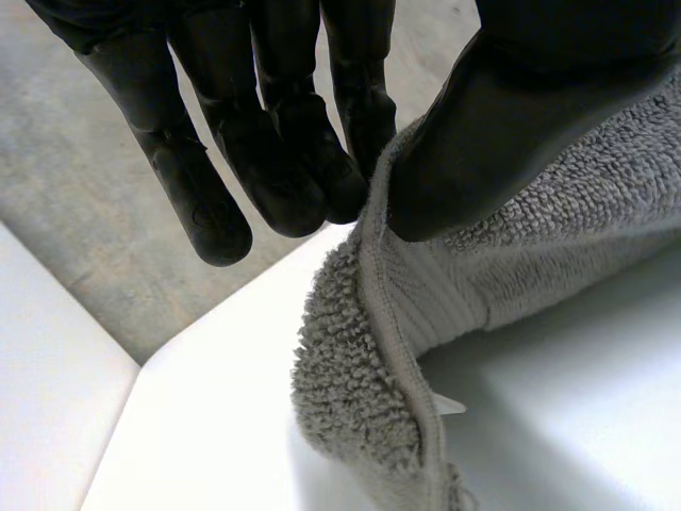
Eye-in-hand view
1. The spot at (76,266) vs the spot at (189,365), which is nearer the lens?
The spot at (189,365) is closest.
2. Range to the spot at (118,290)? Report lengths in millimetres.
Roughly 569 mm from the viewpoint.
3. Depth check: is the spot at (15,327) in front of the spot at (101,353) from the camera's point of view? Return a boolean.
True
4. How much distance separates the camera from the spot at (159,303)? Report lengths in millimetres.
Approximately 589 mm.
5. What is the depth value of the spot at (388,72)? Report lengths in millimetres.
The depth is 600 mm.
6. Checking: how far is the spot at (101,353) from the spot at (189,365)? Report lengths in millimetres.
They're about 151 mm apart.
